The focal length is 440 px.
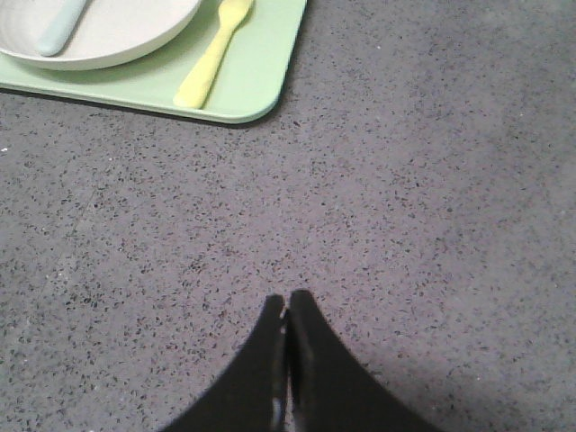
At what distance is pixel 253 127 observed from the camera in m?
0.331

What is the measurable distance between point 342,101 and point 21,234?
0.792ft

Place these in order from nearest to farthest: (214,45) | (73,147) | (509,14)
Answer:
(73,147)
(214,45)
(509,14)

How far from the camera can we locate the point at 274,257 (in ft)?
0.894

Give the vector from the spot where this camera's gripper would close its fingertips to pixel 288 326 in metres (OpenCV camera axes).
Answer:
(-0.002, -0.006, -0.022)

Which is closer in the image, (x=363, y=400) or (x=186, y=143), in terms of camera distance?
(x=363, y=400)

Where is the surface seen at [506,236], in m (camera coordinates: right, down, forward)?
(0.139, 0.019, 0.281)

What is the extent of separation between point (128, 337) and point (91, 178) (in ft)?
0.386

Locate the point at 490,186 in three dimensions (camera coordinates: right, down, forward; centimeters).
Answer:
(13.8, -1.3, 30.2)

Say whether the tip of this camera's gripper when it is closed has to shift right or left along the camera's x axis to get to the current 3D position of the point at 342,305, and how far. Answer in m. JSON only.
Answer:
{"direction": "right", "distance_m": 0.030}

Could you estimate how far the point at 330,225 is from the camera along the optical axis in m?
0.285

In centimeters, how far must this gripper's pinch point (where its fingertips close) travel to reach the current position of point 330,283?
15.0

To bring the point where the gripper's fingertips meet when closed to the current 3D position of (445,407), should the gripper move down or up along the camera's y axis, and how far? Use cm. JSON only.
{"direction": "down", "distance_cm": 7.1}

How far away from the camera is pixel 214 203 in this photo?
294 millimetres

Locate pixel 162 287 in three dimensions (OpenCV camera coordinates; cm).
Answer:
(-7.2, 4.8, 26.2)

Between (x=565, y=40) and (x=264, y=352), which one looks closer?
(x=264, y=352)

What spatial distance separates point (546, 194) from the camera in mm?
298

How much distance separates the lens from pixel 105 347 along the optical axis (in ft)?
0.798

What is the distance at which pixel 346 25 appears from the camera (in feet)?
1.298

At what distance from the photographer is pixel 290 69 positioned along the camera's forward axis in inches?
14.35

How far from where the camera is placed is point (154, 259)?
10.70 inches

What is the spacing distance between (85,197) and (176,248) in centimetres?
7.5

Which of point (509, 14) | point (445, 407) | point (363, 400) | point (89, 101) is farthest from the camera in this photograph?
point (509, 14)

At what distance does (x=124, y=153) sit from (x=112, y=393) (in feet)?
0.529

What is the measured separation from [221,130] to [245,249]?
3.97 inches

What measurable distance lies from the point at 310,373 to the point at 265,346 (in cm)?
1.2

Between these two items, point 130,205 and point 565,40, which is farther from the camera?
point 565,40
